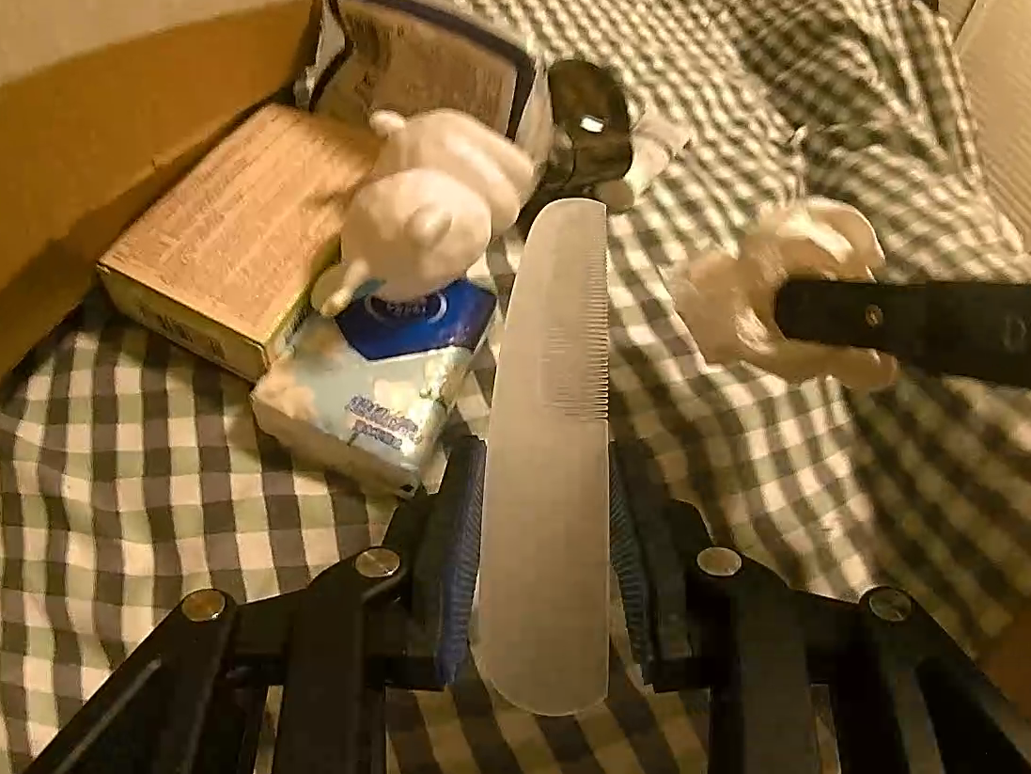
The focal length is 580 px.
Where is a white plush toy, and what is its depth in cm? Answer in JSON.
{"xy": [447, 182], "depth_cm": 16.0}
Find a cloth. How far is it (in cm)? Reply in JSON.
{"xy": [118, 480], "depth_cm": 12.9}
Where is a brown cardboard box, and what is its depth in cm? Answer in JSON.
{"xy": [217, 268], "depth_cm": 15.4}
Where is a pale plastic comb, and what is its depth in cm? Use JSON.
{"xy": [541, 633], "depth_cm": 9.9}
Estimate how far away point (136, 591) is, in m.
0.111
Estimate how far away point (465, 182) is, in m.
0.165
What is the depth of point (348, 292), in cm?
15.6
